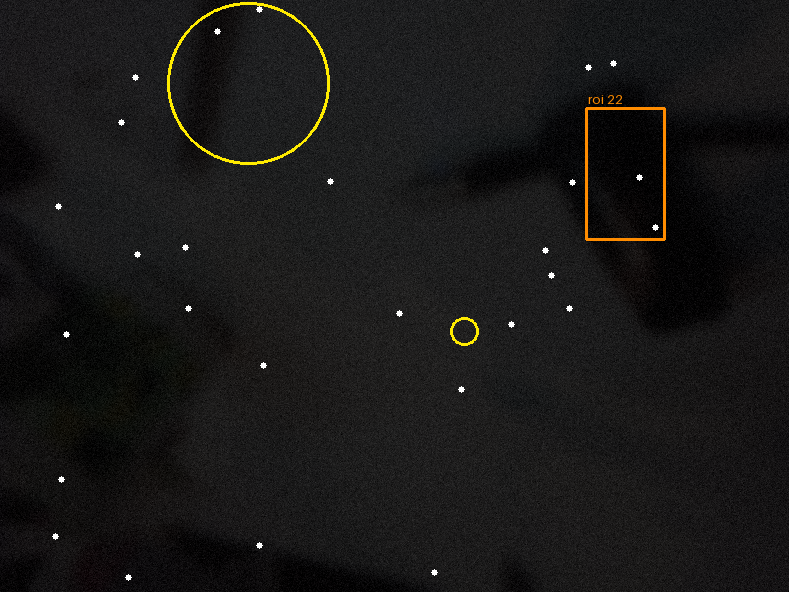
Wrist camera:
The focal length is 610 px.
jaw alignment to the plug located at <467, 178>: 1.3 centimeters right, 4.2 centimeters up
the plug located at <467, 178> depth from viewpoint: 12.5 centimeters
